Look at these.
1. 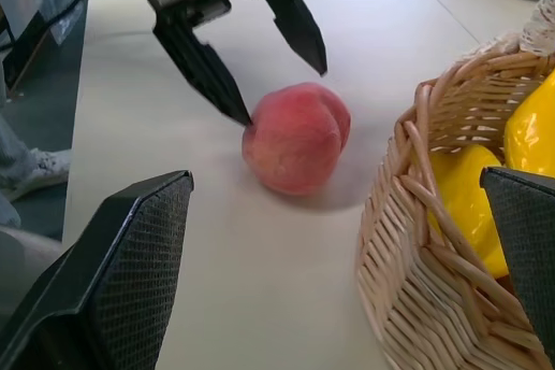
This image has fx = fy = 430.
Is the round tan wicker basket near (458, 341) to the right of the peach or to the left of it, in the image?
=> right
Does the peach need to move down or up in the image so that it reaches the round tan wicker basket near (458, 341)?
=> down
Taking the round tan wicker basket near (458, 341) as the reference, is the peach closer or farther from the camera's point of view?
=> farther
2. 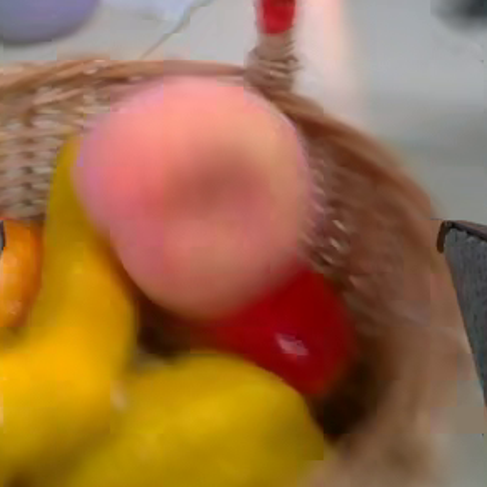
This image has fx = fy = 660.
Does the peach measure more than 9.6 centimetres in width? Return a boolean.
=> false
